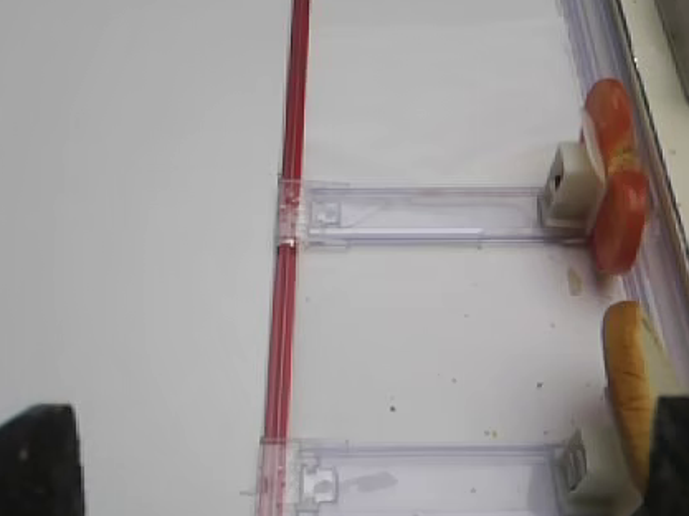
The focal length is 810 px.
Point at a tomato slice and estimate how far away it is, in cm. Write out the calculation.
Pixel: (625, 207)
Edge pixels: (606, 274), (632, 169)
Size in the image = √((632 - 606)² + (274 - 169)²) = 108 px
Physical size ≈ 4.7 cm
Distance from the camera = focal length · physical size / size in the image = 810 · 4.7 / 108 = 35.2 cm
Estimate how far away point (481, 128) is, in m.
0.441
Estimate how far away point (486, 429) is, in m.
0.347
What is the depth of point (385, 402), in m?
0.354
